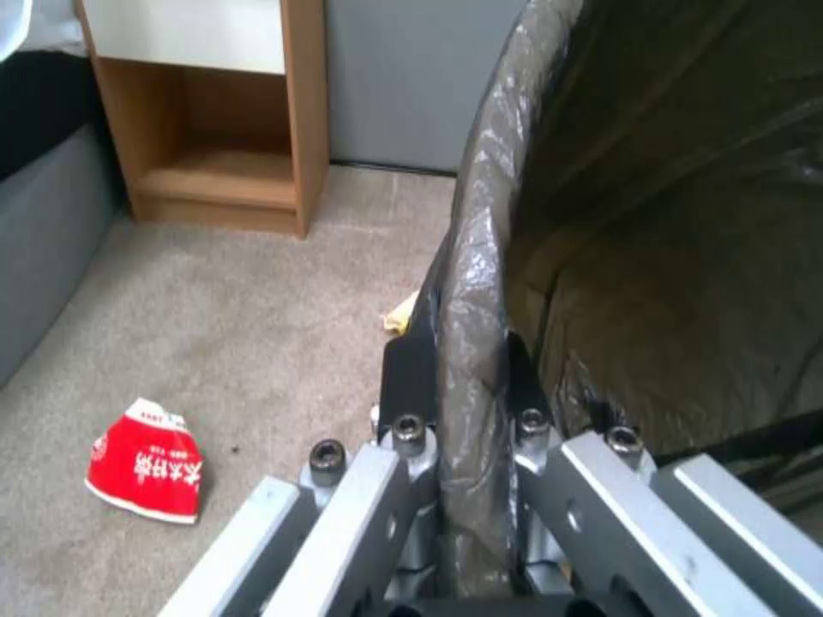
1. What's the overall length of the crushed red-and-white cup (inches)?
about 6.0 in
